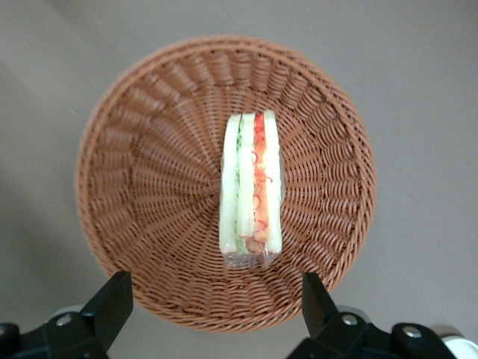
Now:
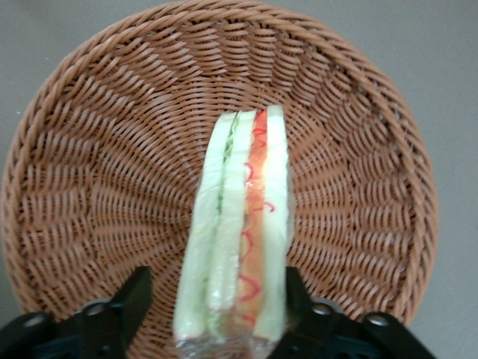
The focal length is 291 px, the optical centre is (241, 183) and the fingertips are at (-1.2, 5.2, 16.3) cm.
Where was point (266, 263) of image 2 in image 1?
[270, 212]
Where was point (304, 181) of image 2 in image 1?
[289, 163]
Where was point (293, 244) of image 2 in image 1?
[281, 207]
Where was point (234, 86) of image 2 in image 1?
[239, 93]
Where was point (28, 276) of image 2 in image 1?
[96, 231]
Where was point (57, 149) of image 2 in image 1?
[111, 141]
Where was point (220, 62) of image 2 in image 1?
[229, 76]
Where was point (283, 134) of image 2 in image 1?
[276, 132]
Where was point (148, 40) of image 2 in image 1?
[179, 62]
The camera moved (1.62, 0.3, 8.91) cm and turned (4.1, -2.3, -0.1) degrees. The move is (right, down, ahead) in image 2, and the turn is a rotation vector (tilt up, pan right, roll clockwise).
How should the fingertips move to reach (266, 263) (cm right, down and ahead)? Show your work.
Same point in image 1: (270, 212)
Lens distortion: small
With the camera's turn undone = (270, 212) rotated by (-4.1, 2.3, 0.1) degrees = (282, 233)
Parallax in y = 233 - 263 = -30 px
Pixels from centre = 233 - 183 = 50 px
Depth = (focal length * move down - pixels from centre * move ahead) / parallax = (291 * 0.3 - 50 * 8.91) / (-30) = (87.3 - 445.5) / (-30) = -358.2 / (-30) = 11.9 cm
Right of the camera = (x - centre x) * depth / focal length = (266 - 241) * 11.9 / 291 = 1.0 cm
Down from the camera = (y - centre y) * depth / focal length = (263 - 183) * 11.9 / 291 = 3.3 cm
From the fingertips = (right, down, depth) - fingertips = (1.0, 3.3, 11.9) - (-1.2, 5.2, 16.3) = (2.2, -1.9, -4.4) cm
Between the fingers? no
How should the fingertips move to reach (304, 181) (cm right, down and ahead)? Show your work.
Same point in image 1: (289, 163)
Lens distortion: small
With the camera's turn undone = (289, 163) rotated by (-4.1, 2.3, 0.1) degrees = (301, 184)
Parallax in x = 301 - 304 = -3 px, too small to triangulate
Depth ~ 22.7 cm
Right of the camera = (x - centre x) * depth / focal length = (304 - 241) * 22.7 / 291 = 4.9 cm
Down from the camera = (y - centre y) * depth / focal length = (181 - 183) * 22.7 / 291 = -0.2 cm
From the fingertips = (right, down, depth) - fingertips = (4.9, -0.2, 22.7) - (-1.2, 5.2, 16.3) = (6.1, -5.4, 6.4) cm
Between the fingers? no
